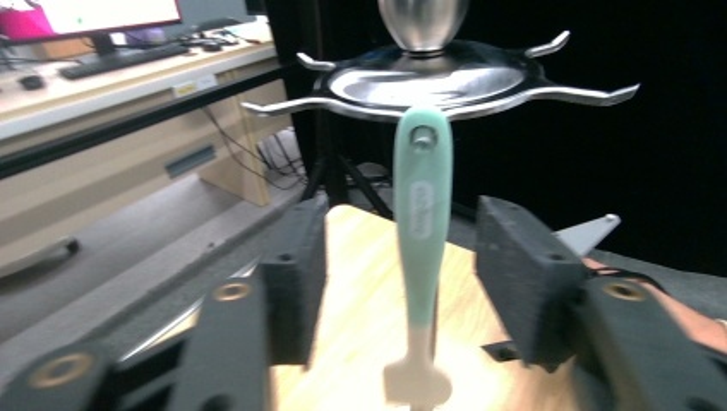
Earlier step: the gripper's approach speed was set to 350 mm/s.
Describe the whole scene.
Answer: A utensil with a pale green handle hangs upright from a shiny metal rack with curved hooks, between the dark jaws of a gripper. Below it is a light wooden surface, and a black backdrop hangs behind. On the left is a desk with a monitor and a keyboard, with cables hanging beneath it.
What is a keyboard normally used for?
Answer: Typing on a computer.
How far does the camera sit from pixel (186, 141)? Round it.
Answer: 1.5 m
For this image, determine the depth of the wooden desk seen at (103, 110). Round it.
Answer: 1.2 m
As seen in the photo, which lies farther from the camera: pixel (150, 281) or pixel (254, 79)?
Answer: pixel (150, 281)
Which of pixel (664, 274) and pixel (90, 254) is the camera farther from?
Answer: pixel (90, 254)
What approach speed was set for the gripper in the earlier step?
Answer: The approach speed was set to 350 mm/s.
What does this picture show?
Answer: It shows a gripper's dark jaws on either side of a green-handled utensil hanging from a metal hook rack.
